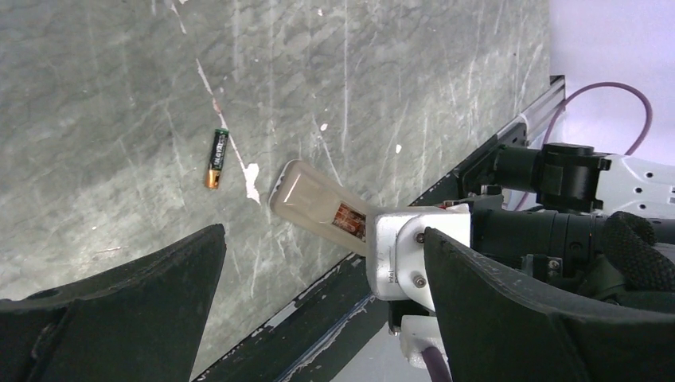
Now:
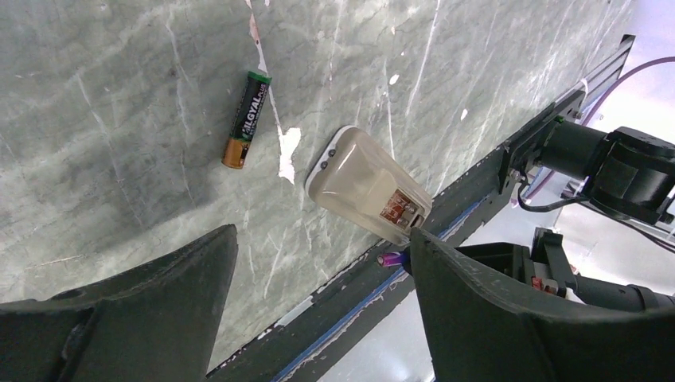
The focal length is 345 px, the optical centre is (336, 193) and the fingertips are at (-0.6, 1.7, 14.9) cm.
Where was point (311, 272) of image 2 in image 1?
[289, 278]
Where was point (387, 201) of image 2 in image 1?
[339, 216]
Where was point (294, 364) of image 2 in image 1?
[290, 368]
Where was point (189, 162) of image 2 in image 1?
[184, 187]
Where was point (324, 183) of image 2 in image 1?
[278, 198]
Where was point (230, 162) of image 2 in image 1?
[208, 185]
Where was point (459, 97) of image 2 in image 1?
[389, 136]
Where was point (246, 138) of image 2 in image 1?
[217, 168]
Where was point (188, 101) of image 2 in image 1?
[180, 149]
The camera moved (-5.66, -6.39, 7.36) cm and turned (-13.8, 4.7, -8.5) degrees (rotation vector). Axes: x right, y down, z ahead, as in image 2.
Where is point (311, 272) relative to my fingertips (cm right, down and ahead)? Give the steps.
Same point in image 1: (289, 278)
Lens distortion: small
Corrected for the turn = (289, 278) rotated by (13.8, -4.7, 8.5) degrees = (256, 184)
Disparity in y = 184 - 272 = -88 px
Pixels from centre = 184 - 193 = -9 px
Depth = (focal length × move down - pixels from centre × move ahead) / disparity = (345 × (-6.39) - (-9) × 7.36) / (-88) = (-2204.55 - (-66.24)) / (-88) = -2138.31 / (-88) = 24.3 cm
Right of the camera = (x - centre x) × depth / focal length = (311 - 336) × 24.3 / 345 = -1.8 cm
Down from the camera = (y - centre y) × depth / focal length = (272 - 193) × 24.3 / 345 = 5.6 cm
Offset = (right, down, depth) - fingertips = (-1.8, 5.6, 24.3) - (-0.6, 1.7, 14.9) = (-1.2, 3.9, 9.4) cm
If I closed now, would that point be between the fingertips? no
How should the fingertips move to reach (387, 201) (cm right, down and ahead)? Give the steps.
Same point in image 1: (339, 216)
Lens distortion: small
Corrected for the turn = (339, 216) rotated by (13.8, -4.7, 8.5) degrees = (313, 131)
Disparity in x = 313 - 387 = -74 px
Pixels from centre = 313 - 336 = -23 px
Depth = (focal length × move right - pixels from centre × move ahead) / disparity = (345 × (-5.66) - (-23) × 7.36) / (-74) = (-1952.7 - (-169.28)) / (-74) = -1783.42 / (-74) = 24.1 cm
Right of the camera = (x - centre x) × depth / focal length = (387 - 336) × 24.1 / 345 = 3.6 cm
Down from the camera = (y - centre y) × depth / focal length = (201 - 193) × 24.1 / 345 = 0.6 cm
Offset = (right, down, depth) - fingertips = (3.6, 0.6, 24.1) - (-0.6, 1.7, 14.9) = (4.2, -1.1, 9.2) cm
If I closed now, would that point be between the fingertips? no
